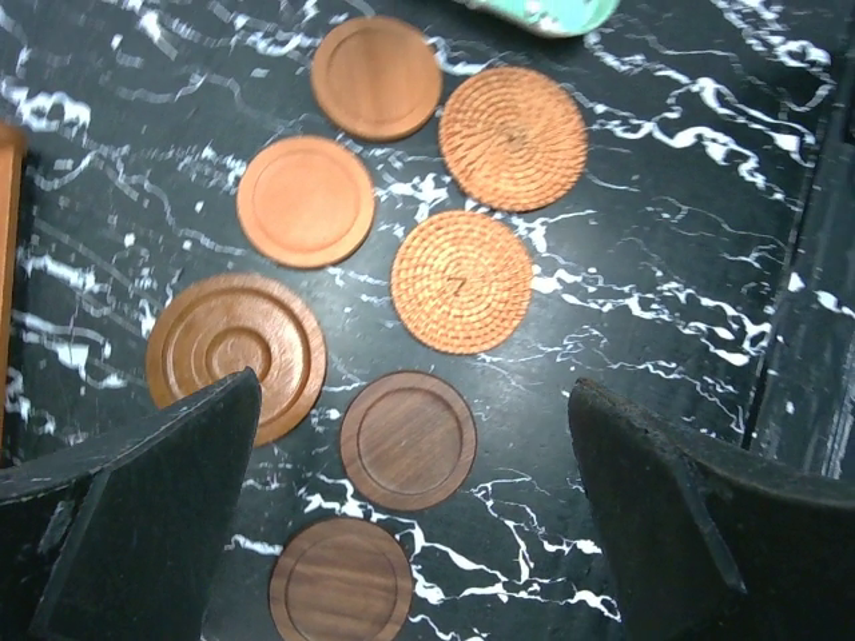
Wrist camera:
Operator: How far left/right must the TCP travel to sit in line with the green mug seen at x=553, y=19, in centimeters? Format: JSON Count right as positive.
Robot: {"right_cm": 10.0}
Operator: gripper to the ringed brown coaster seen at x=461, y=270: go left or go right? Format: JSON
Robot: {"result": "right"}
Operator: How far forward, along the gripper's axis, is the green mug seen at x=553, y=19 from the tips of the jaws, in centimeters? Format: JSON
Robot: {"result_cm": 34.0}
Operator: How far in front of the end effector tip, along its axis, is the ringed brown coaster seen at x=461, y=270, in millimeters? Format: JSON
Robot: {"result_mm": 175}
